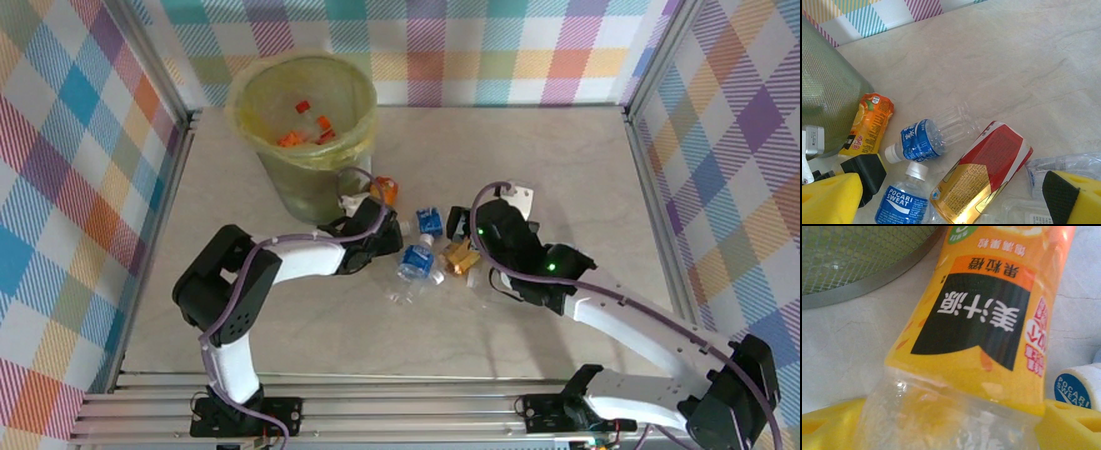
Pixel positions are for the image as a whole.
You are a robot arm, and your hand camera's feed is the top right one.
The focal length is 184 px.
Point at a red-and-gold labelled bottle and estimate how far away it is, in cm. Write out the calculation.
Position in the image: (981, 175)
Opposite edges: (960, 159), (999, 191)
Size in the image = √((999 - 960)² + (191 - 159)²) = 50 px
Real size ≈ 6.2 cm
Distance from the camera = focal length × real size / size in the image = 184 × 6.2 / 50 = 22.8 cm
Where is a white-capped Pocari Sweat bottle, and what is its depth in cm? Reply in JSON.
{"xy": [902, 205], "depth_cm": 23.7}
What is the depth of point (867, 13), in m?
0.503
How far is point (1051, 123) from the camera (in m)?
0.287
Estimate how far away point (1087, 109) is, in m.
0.281
